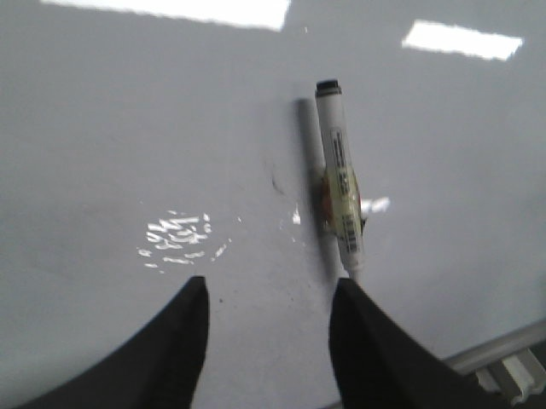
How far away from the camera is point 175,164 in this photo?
21.2 centimetres

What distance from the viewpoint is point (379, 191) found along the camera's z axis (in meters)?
0.283

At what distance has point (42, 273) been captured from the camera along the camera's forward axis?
183 millimetres

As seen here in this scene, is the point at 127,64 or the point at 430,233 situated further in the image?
the point at 430,233

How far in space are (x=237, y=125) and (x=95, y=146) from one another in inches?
2.87

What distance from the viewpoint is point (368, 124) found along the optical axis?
0.910 ft

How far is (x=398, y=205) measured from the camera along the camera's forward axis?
292 millimetres

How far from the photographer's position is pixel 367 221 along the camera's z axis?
278 millimetres

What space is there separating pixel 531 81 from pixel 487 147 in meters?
0.089

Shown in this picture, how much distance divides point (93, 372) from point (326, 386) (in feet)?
0.742

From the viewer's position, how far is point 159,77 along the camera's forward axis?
207 mm

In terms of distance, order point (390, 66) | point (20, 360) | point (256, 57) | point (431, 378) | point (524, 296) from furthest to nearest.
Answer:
point (524, 296) → point (390, 66) → point (256, 57) → point (20, 360) → point (431, 378)

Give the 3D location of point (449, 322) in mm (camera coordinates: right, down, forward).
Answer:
(134, 103, 324)

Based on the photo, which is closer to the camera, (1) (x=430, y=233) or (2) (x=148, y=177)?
(2) (x=148, y=177)

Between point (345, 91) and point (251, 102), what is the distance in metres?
0.069

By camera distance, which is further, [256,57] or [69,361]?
[256,57]

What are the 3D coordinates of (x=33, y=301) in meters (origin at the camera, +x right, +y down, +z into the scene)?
(-0.103, 0.049, 0.182)

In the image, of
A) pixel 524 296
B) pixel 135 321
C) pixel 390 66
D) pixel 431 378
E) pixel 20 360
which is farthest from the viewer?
pixel 524 296

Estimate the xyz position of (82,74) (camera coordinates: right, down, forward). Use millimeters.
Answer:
(-85, -51, 190)

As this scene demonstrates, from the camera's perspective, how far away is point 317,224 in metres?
0.258

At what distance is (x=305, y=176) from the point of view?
253 mm

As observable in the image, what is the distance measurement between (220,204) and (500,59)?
0.910 feet

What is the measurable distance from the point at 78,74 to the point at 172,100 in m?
0.043
